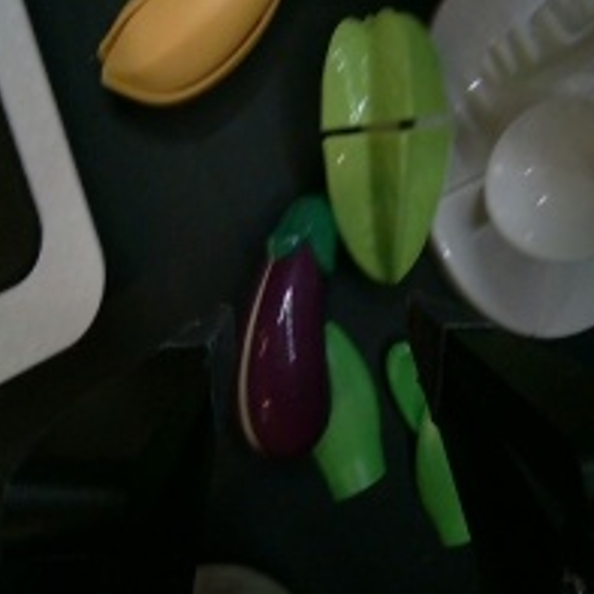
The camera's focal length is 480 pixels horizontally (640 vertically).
The vector from the eggplant at (284, 351) to the green starfruit at (390, 137) has a length of sixty-nine millimetres.
From the lens, the point at (46, 354) is about one hundred fifty-six millimetres away.
The green starfruit at (390, 137) lies at roughly one hundred sixty-six millimetres from the camera.
The eggplant at (284, 351) has a depth from the camera of one hundred seventy-four millimetres.
The camera is separated from the point at (107, 61) by one hundred sixty-eight millimetres.
The straight-line distance between the point at (333, 287) and the point at (140, 221) is eighty-three millimetres.
The point at (333, 287) sits two hundred seven millimetres from the camera.
The point at (40, 37) lies at roughly one hundred seventy-nine millimetres from the camera.
